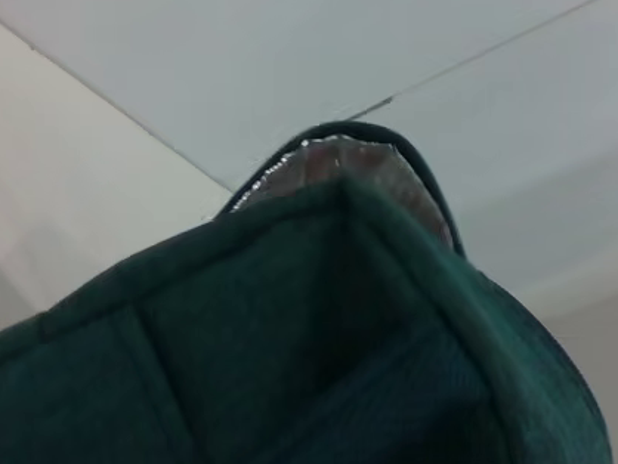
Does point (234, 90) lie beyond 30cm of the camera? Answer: Yes
